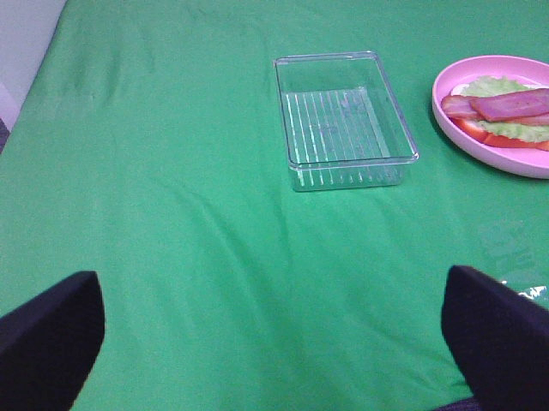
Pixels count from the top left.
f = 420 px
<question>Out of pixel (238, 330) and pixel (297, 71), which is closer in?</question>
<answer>Closer: pixel (238, 330)</answer>
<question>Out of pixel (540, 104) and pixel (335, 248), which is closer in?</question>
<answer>Closer: pixel (335, 248)</answer>
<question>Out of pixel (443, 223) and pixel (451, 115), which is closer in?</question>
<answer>Closer: pixel (443, 223)</answer>
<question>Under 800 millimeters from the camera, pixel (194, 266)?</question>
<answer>Yes</answer>
